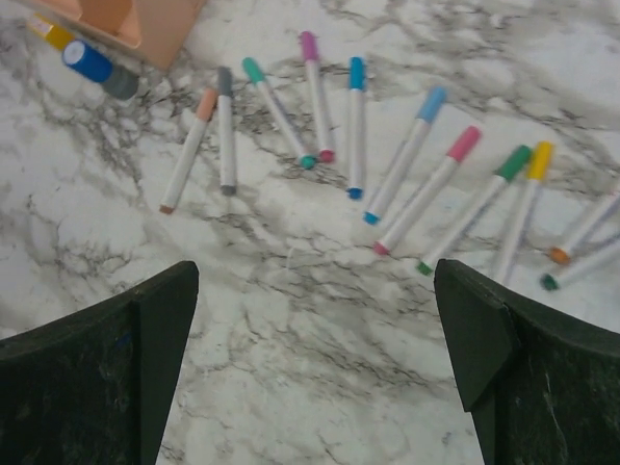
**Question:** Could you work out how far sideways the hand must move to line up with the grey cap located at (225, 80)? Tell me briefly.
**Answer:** It comes to 9.2 cm left.

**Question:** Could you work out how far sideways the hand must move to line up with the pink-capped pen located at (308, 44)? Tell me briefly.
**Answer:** It comes to 1.3 cm left.

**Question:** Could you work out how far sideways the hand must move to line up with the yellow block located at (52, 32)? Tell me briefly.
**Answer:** It comes to 25.9 cm left.

